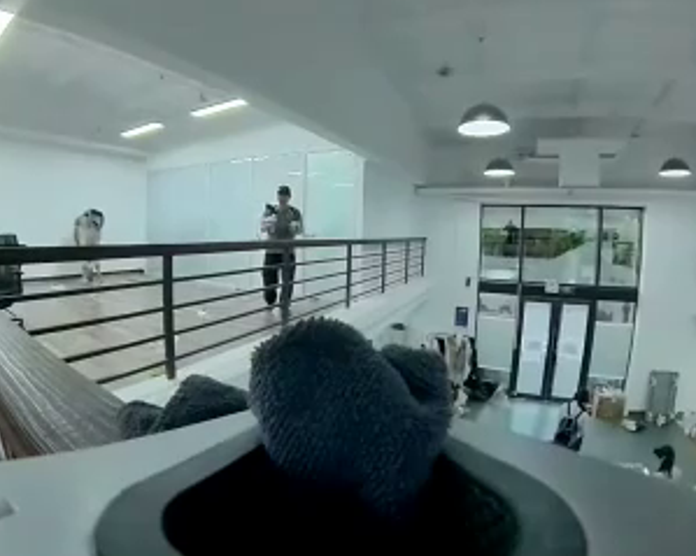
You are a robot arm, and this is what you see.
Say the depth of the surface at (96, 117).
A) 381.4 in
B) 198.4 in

B

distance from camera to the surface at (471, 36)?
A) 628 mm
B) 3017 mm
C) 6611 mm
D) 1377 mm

B

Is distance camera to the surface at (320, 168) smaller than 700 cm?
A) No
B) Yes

B

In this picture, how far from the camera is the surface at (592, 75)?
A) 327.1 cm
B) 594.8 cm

A

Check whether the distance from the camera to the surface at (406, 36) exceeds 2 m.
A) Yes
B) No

A

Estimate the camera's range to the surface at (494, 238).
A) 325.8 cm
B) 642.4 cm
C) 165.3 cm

B

